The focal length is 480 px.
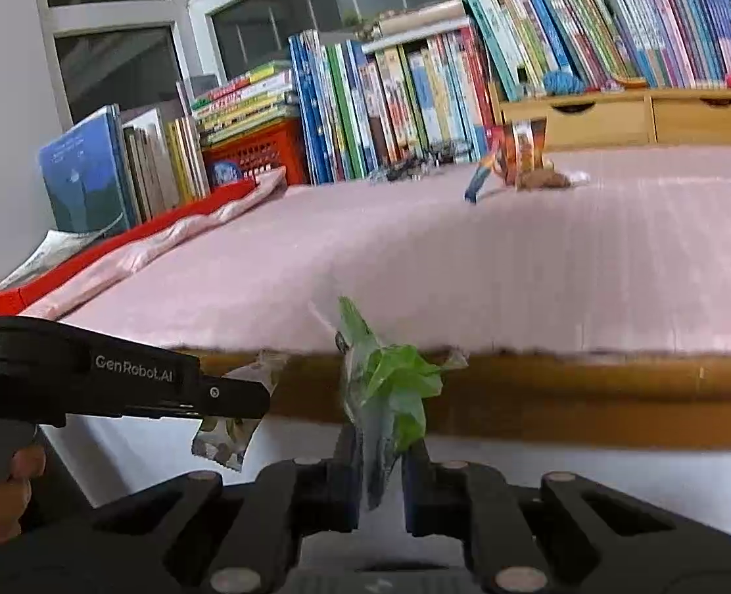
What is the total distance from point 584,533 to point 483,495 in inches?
0.86

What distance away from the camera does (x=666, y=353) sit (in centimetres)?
18.5

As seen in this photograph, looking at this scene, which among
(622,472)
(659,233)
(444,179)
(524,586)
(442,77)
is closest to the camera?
(524,586)

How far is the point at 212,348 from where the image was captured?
0.311 metres

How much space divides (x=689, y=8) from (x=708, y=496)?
0.726 metres

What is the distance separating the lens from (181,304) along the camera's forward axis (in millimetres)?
410

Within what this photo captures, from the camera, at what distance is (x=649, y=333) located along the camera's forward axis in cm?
19.5

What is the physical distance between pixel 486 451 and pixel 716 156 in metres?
0.510

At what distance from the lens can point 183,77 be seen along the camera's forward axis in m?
1.135

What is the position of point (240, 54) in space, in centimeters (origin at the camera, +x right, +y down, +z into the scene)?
(-34.3, -66.2, 119.5)

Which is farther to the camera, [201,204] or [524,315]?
[201,204]

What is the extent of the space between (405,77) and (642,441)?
0.760 metres

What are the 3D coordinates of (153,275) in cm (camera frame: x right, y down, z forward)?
(-24.9, -2.7, 53.9)

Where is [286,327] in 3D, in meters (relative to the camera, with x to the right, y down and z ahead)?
(-0.050, 0.019, 0.306)

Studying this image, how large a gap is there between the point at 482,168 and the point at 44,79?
34.23 inches

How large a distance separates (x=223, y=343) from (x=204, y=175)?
732 mm

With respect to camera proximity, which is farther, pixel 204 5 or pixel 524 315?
pixel 204 5

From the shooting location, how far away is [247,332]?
0.312 meters

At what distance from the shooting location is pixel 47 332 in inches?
5.14

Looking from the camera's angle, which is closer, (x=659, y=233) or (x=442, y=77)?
(x=659, y=233)

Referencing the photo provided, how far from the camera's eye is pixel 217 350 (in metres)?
0.309

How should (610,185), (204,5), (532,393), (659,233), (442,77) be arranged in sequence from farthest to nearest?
1. (204,5)
2. (442,77)
3. (610,185)
4. (659,233)
5. (532,393)

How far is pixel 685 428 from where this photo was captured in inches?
8.00
